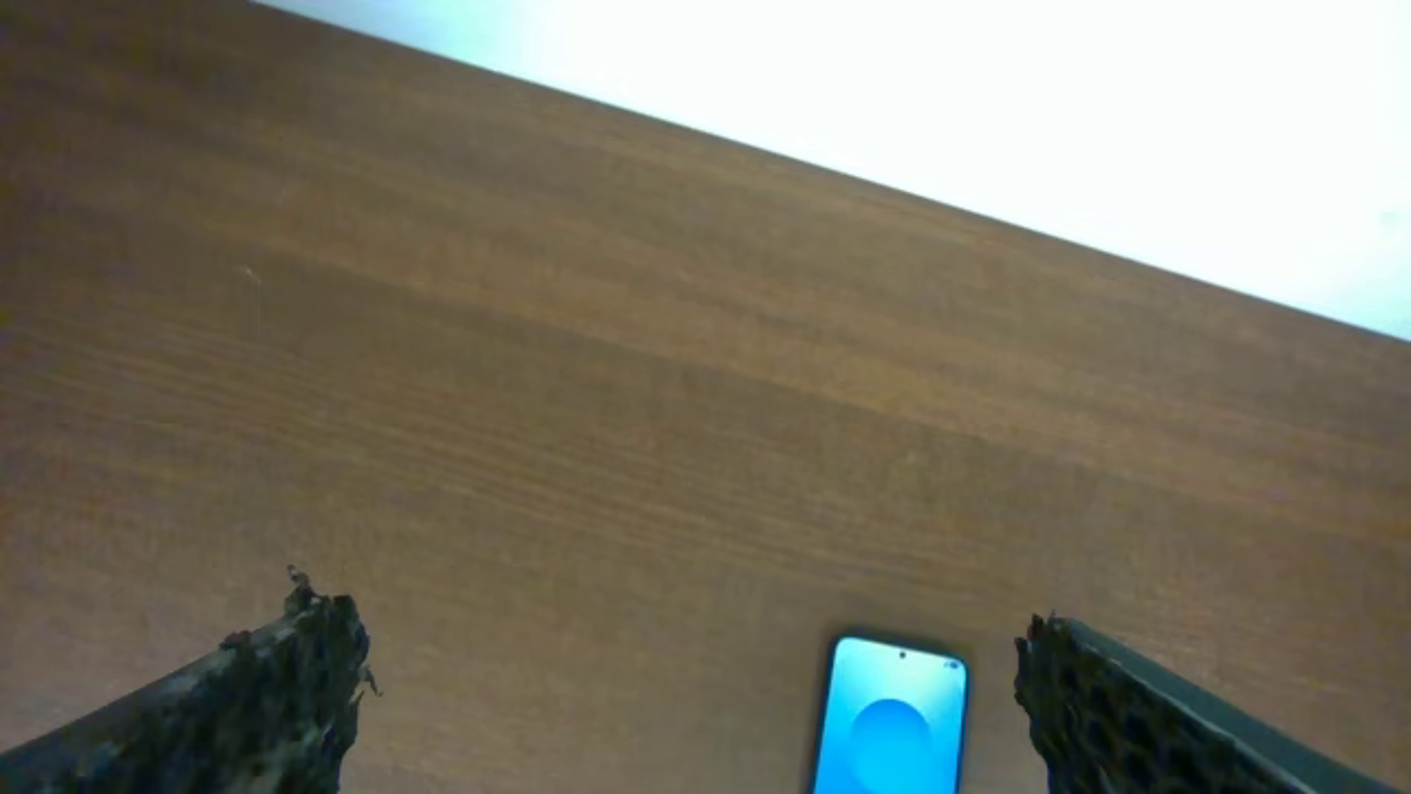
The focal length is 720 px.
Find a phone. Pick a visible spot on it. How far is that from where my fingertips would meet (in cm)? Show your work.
Where the fingertips would meet: at (699, 651), depth ≈ 9.5 cm
Phone: at (898, 684), depth ≈ 37.2 cm
Ahead = object depth - fingertip depth = 37.2 - 9.5 = 27.7 cm
Right of the fingertips ≈ 10.1 cm
Down from the fingertips ≈ 11.5 cm
Total distance = √(ahead² + right² + down²) = √(27.7² + 10.1² + 11.5²) = 31.6 cm
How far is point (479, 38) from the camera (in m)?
0.416
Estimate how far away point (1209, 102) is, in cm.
34.0
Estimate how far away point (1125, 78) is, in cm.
33.9
